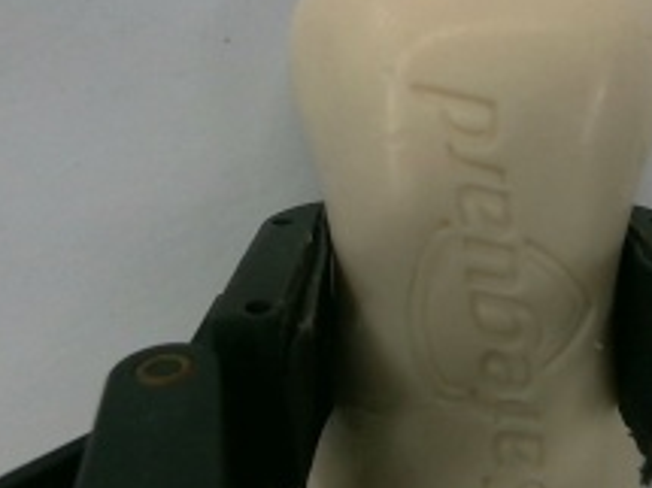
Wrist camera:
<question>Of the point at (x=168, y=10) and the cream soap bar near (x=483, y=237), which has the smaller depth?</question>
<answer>the cream soap bar near (x=483, y=237)</answer>
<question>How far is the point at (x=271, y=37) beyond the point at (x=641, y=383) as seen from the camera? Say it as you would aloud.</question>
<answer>three centimetres</answer>
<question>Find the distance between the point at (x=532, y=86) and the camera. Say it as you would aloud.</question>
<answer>eight centimetres</answer>
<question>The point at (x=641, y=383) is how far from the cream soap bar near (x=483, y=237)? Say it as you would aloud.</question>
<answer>three centimetres</answer>
